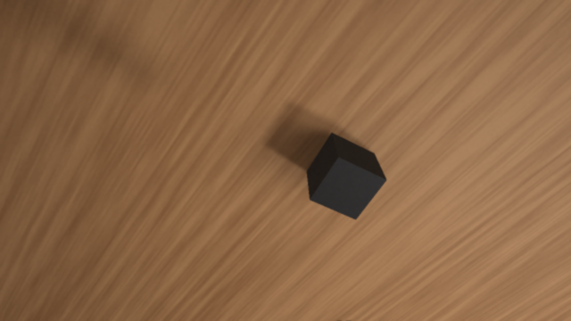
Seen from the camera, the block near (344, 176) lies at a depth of 180mm.
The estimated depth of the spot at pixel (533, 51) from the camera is 179mm.
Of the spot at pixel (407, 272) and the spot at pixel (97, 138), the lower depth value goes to the spot at pixel (97, 138).
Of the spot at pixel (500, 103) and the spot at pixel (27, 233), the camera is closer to the spot at pixel (500, 103).
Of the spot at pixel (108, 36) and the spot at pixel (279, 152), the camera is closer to the spot at pixel (108, 36).
